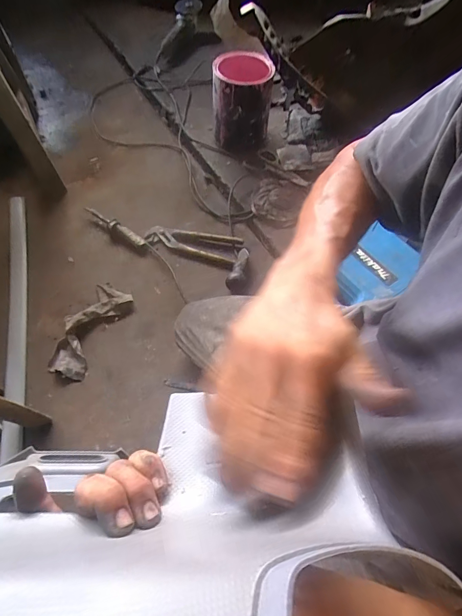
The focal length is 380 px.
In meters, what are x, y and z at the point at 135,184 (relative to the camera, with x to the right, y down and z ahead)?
(-0.261, -0.338, 1.025)

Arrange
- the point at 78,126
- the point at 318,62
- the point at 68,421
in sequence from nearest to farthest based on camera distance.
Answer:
the point at 68,421 → the point at 318,62 → the point at 78,126

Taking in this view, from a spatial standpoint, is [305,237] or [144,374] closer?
[305,237]

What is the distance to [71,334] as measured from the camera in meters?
0.771

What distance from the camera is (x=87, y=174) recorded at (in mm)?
1036

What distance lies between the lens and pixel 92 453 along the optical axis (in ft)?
1.212

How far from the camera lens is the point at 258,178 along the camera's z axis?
101.4 centimetres

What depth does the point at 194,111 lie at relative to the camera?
3.853ft

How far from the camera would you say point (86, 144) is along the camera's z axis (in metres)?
1.086

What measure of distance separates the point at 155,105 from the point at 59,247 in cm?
63.1

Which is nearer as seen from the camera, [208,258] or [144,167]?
[208,258]

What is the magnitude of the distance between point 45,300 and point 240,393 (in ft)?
2.299

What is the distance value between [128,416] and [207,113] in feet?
3.041

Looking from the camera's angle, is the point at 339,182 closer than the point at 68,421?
Yes

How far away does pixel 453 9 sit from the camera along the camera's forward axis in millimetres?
983

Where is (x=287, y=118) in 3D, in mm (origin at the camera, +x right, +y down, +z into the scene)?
(164, -552, 1092)

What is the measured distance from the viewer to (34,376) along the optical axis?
75.4 centimetres

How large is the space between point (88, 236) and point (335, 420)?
0.840 metres

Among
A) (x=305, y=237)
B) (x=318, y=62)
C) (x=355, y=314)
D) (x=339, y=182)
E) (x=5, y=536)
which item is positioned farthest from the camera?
(x=318, y=62)

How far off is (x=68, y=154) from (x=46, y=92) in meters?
0.346

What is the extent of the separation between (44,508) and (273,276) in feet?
0.735

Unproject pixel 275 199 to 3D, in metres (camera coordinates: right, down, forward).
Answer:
(0.113, -0.278, 0.961)

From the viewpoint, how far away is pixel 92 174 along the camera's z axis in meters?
1.015
